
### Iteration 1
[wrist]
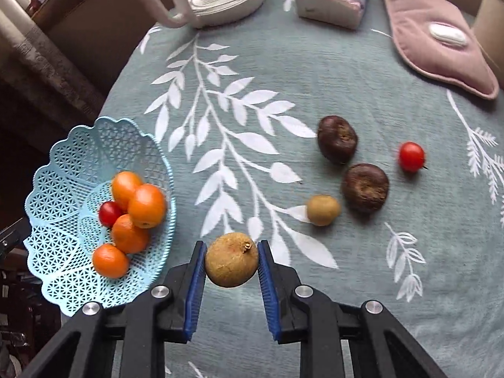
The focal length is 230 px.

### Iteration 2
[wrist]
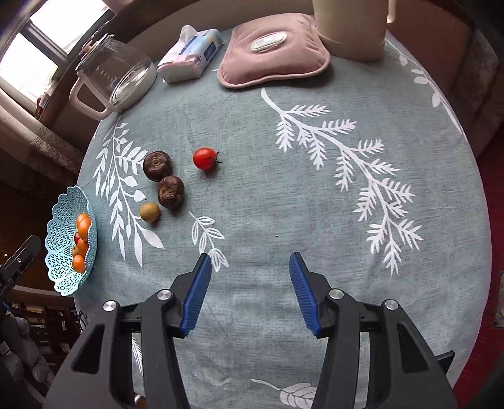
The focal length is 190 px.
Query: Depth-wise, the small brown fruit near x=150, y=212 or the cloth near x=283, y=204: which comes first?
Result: the cloth
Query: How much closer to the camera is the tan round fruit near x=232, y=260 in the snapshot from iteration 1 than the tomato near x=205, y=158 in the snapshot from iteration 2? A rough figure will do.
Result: 107 mm
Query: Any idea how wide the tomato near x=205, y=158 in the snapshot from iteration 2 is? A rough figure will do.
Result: 28 mm
